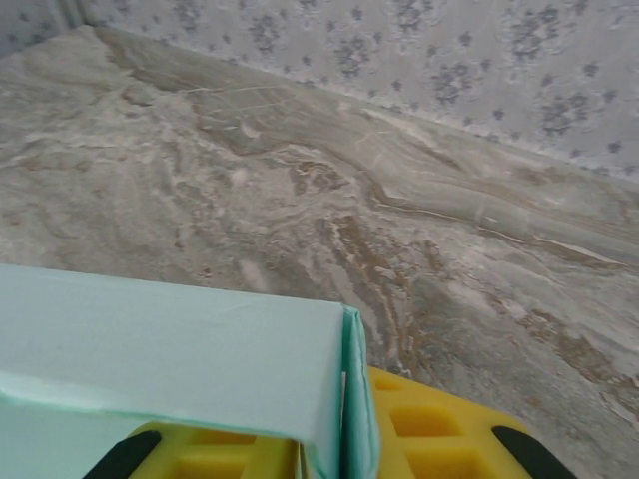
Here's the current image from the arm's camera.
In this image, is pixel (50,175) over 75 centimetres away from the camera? No
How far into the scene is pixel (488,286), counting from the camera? Approximately 28.7 centimetres
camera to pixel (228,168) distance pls Approximately 35.9 centimetres
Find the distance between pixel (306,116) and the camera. Approximately 42.2 centimetres
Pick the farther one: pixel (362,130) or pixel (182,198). Pixel (362,130)
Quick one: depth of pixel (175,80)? Approximately 45.8 centimetres
